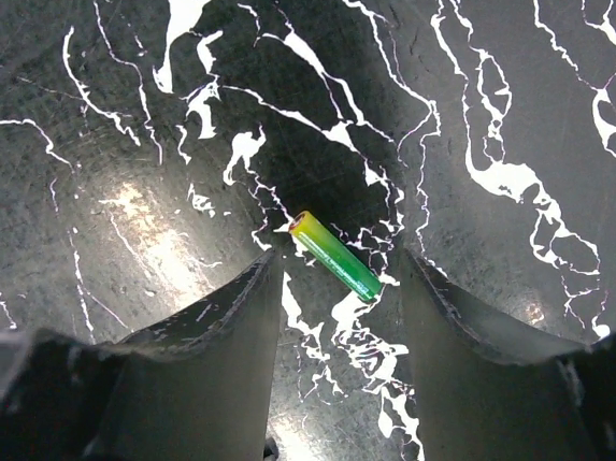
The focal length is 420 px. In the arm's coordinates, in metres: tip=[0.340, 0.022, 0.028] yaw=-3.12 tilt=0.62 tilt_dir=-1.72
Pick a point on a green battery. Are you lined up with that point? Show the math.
Green battery: at (306, 229)
Spot straight below the gripper: (340, 252)
Gap right in the image ≈ -0.012 m
Gap up in the image ≈ 0.010 m
Image right, in the arm's axes = (cos(yaw), sin(yaw)) = (cos(-3.12), sin(-3.12)) = (-1.000, -0.022)
Image up, in the arm's axes = (-sin(yaw), cos(yaw)) = (0.022, -1.000)
Move = gap right × image right + gap up × image up = -0.012 × (-1.000, -0.022) + 0.010 × (0.022, -1.000) = (0.012, -0.010) m
Target = tip + move = (0.340, 0.022) + (0.012, -0.010) = (0.352, 0.012) m
Distance to move = √(0.012² + (-0.010)²) = 0.016 m
Lined up (within 0.02 m)? 0.016 < 0.02, so yes
